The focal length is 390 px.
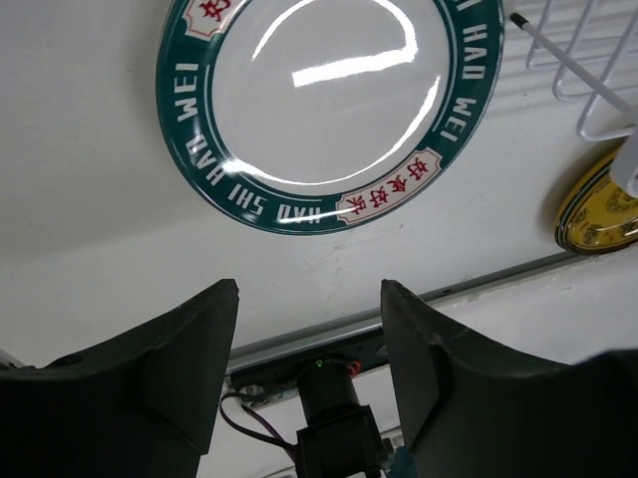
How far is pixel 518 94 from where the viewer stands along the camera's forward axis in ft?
0.841

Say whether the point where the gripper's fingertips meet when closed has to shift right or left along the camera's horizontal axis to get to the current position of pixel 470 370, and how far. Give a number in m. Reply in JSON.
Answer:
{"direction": "right", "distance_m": 0.029}

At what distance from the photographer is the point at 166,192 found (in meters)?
0.238

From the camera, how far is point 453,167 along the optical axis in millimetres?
290

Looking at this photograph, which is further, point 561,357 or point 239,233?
point 561,357

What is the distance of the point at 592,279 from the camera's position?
505 millimetres

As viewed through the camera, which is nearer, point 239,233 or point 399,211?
point 239,233

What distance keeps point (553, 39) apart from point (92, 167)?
28.0 centimetres

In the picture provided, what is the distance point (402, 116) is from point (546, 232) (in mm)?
253

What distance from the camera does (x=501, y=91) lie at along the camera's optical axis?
0.824 feet

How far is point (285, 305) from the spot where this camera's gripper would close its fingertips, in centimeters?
21.7

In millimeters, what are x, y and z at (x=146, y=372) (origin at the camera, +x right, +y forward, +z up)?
(-34, 75, -25)

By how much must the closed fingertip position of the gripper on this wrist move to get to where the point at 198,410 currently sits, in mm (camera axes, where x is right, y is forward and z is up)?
(-27, -44, -29)

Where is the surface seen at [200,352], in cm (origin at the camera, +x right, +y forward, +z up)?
(-3.3, 10.7, -3.0)

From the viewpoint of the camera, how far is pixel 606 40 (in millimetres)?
244

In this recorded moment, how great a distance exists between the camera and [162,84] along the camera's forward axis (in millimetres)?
169

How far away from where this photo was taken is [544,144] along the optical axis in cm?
30.0

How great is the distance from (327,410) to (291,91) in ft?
1.066

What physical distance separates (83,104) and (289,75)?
0.102 m

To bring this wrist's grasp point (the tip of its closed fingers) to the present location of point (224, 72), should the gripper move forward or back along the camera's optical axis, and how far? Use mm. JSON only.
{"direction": "forward", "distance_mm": 35}

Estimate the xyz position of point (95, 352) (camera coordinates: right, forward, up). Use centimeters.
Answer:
(-4.7, 8.1, -2.3)

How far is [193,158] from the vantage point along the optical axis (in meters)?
0.203

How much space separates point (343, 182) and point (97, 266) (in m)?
0.177

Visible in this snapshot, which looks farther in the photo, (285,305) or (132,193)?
(285,305)

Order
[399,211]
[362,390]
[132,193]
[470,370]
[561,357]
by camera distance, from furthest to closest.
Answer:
[561,357] → [362,390] → [399,211] → [132,193] → [470,370]

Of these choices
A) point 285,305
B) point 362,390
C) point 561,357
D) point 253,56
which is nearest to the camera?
point 253,56

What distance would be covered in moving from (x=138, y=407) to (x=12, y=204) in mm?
207
